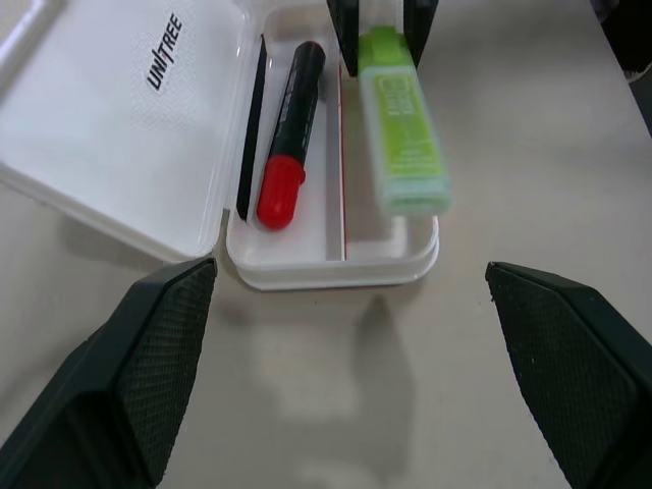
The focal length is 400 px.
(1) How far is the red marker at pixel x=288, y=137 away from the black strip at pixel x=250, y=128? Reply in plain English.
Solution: My estimate is 2.6 centimeters.
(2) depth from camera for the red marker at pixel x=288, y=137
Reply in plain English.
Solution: Looks like 18.8 centimeters.
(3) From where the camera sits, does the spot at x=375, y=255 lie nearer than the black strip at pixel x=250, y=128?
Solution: yes
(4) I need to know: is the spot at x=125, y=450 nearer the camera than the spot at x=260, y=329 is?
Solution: yes
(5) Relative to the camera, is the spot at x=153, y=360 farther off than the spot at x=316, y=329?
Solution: no
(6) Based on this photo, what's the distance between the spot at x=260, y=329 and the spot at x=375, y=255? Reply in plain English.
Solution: roughly 5.5 centimeters
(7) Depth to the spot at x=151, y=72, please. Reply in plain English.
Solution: Looks like 15.9 centimeters.
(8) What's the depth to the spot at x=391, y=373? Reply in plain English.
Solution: About 14.2 centimeters from the camera.
